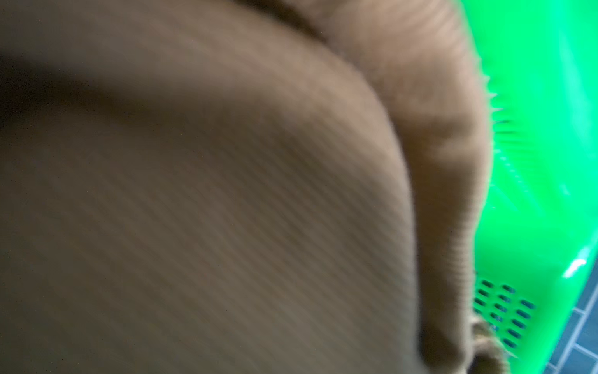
Q1. Which of the spot at pixel (x=515, y=287) and the spot at pixel (x=596, y=359) is at the greater distance from the camera?
A1. The spot at pixel (x=596, y=359).

Q2. what is distance between the spot at pixel (x=537, y=330) and the spot at pixel (x=596, y=359)
No need to be exact.
A2. 56 centimetres.

Q3. I'd like the distance from the camera to the spot at pixel (x=516, y=364). No need to be exact.
A3. 19 centimetres.

Q4. Compared to the spot at pixel (x=557, y=205), how much farther from the lens is the spot at pixel (x=537, y=330)? No need to be exact.
A4. 5 centimetres.

Q5. How far from the spot at pixel (x=515, y=287) is the spot at pixel (x=516, y=364)? No need to be exact.
A5. 5 centimetres.

Q6. How much distance lies between the spot at pixel (x=450, y=364) and the spot at pixel (x=557, y=205), point to point? No need to be exact.
A6. 12 centimetres.

